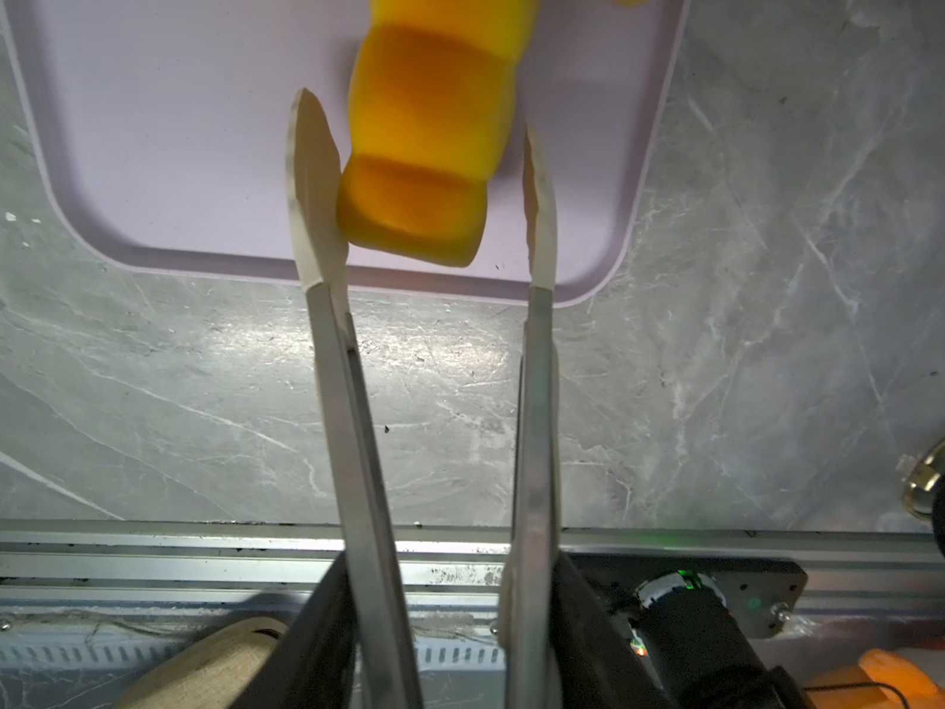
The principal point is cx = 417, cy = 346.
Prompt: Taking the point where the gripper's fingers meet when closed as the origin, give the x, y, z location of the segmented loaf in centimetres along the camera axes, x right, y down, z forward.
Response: (-0.6, -10.4, 2.5)

